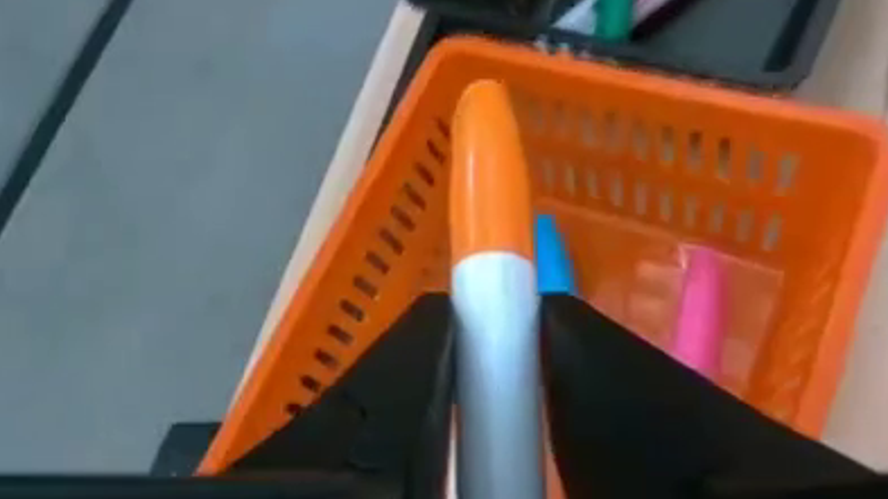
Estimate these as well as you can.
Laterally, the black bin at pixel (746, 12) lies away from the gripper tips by 9.0 cm to the right.
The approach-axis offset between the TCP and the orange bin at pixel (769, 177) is 6.8 cm.
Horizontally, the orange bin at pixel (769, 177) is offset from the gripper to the right.
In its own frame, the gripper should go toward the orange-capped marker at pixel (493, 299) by 0.2 cm to the left and 0.9 cm up.
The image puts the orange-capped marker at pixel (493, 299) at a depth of 10.1 cm.
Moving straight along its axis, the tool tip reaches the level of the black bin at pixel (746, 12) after 14.5 cm.
